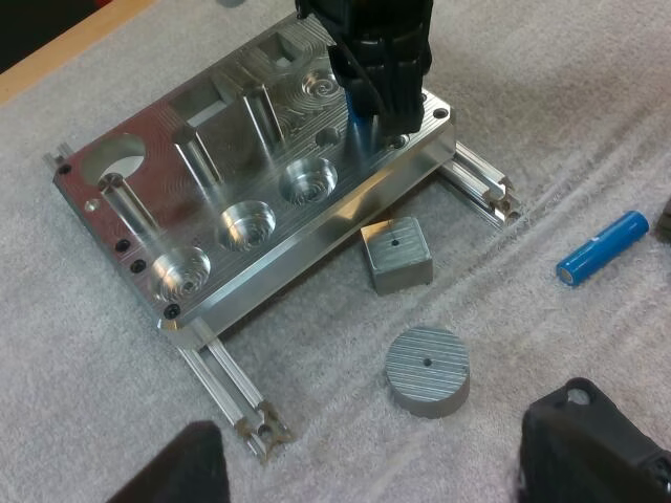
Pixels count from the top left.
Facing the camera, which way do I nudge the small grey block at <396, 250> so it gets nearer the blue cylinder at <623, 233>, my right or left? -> left
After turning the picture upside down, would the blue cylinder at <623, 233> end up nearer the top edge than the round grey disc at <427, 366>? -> no
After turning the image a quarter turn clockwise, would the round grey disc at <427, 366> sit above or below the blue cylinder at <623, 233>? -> above
